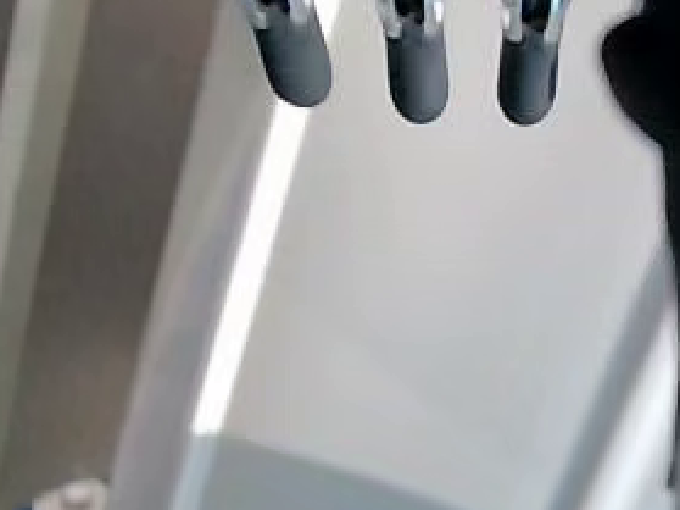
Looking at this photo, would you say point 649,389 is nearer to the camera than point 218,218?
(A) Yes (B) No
A

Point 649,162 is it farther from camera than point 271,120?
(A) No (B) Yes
A

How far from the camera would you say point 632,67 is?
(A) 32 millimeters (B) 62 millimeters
B

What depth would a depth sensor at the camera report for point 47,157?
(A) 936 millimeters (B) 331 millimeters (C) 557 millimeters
C

